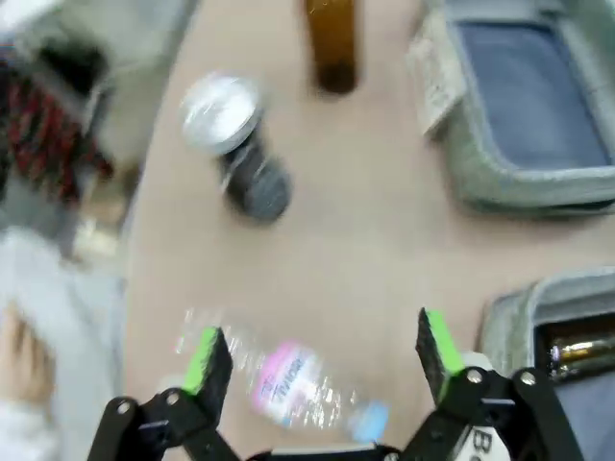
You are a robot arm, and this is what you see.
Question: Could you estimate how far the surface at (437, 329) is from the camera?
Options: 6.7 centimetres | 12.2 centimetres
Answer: 12.2 centimetres

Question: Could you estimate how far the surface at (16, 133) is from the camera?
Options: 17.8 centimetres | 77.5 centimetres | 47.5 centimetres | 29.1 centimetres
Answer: 77.5 centimetres

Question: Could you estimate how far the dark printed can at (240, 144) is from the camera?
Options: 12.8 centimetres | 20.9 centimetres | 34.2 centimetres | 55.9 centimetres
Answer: 20.9 centimetres

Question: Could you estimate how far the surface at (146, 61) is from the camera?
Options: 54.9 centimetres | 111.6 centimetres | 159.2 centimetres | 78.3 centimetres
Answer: 159.2 centimetres

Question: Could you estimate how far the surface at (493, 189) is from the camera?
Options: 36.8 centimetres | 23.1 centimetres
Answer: 23.1 centimetres

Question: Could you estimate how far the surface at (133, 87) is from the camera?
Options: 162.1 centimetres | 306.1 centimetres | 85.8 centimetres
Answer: 162.1 centimetres

